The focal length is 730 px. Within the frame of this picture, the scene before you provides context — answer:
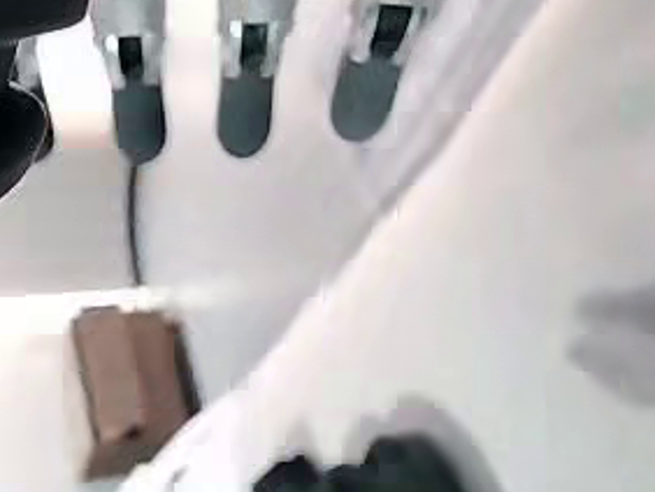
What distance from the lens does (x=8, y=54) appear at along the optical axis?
0.064 metres

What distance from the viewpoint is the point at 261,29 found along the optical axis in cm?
17.0

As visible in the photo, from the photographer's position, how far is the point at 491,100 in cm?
52.8

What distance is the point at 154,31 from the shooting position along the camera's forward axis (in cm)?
16.3

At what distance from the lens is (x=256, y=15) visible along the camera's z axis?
166 millimetres
